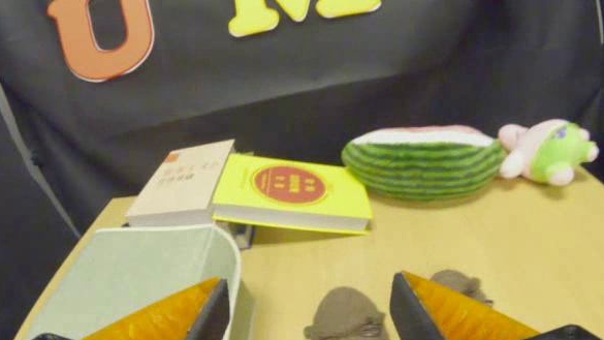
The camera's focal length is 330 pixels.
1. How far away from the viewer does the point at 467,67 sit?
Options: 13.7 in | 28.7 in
28.7 in
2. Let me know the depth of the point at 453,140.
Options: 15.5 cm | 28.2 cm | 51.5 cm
51.5 cm
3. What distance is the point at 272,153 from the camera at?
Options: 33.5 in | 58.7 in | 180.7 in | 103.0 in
33.5 in
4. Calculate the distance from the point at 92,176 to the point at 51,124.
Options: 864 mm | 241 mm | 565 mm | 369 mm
241 mm
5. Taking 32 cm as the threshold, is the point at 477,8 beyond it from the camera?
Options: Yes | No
Yes
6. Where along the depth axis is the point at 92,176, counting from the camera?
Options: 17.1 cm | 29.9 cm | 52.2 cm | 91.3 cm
91.3 cm
